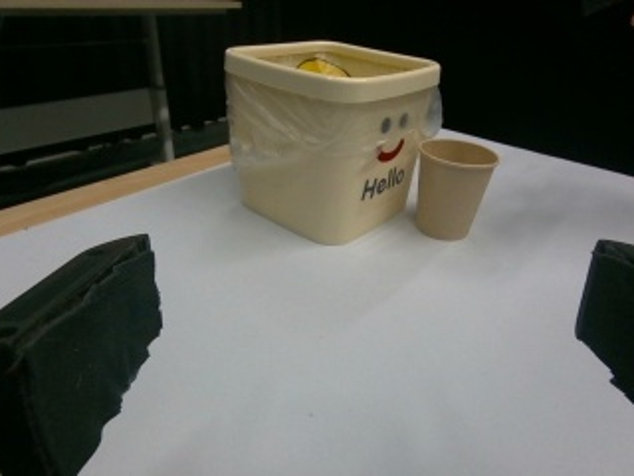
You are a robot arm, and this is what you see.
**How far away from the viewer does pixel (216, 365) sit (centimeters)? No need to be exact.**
It's about 27 cm away.

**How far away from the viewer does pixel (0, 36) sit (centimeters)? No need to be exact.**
It's about 174 cm away.

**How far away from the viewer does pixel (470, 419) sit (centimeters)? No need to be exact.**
It's about 24 cm away.

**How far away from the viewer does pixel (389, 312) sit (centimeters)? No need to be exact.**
It's about 32 cm away.

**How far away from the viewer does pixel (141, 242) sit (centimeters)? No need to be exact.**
It's about 9 cm away.

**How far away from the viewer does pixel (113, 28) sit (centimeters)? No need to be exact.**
It's about 199 cm away.

